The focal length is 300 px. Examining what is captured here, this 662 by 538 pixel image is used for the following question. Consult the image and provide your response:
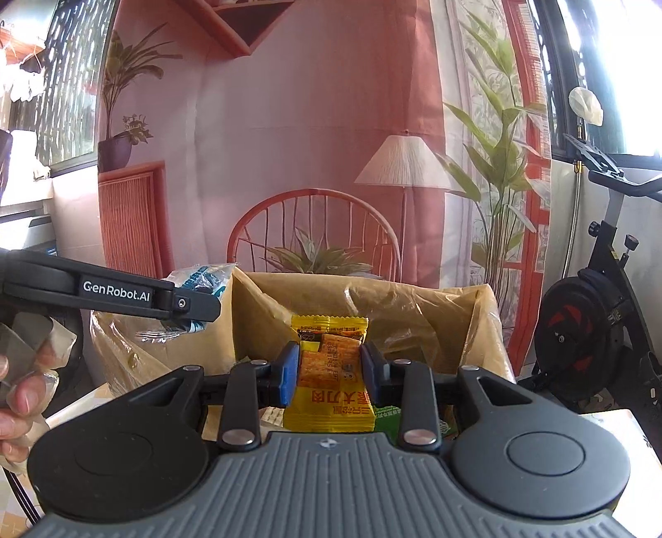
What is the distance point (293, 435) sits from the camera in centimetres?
5.8

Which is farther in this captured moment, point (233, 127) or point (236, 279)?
point (233, 127)

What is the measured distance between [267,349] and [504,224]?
701mm

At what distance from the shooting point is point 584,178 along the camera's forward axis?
990 mm

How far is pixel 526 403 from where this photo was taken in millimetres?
65

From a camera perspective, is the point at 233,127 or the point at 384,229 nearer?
the point at 233,127

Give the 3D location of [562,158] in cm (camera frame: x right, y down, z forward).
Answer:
(107.3, -52.5, 104.8)

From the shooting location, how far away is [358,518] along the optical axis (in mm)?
36

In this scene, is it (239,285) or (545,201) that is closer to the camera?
(239,285)

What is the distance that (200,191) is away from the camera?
621 mm

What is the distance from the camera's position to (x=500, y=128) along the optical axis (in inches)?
25.94

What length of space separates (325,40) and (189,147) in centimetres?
39.3

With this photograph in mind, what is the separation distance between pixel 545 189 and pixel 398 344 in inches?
30.78

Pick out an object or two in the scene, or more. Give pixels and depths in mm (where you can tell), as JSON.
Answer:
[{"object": "box", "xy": [414, 306], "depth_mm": 268}, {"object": "yellow cracker packet", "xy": [330, 368], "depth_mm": 127}, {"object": "blue packet", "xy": [199, 286]}]

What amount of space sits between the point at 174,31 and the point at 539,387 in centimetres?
172.1

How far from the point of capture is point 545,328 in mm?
1013

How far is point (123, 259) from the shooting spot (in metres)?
0.626

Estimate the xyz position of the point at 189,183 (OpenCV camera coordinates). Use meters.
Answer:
(-0.307, -0.197, 0.610)
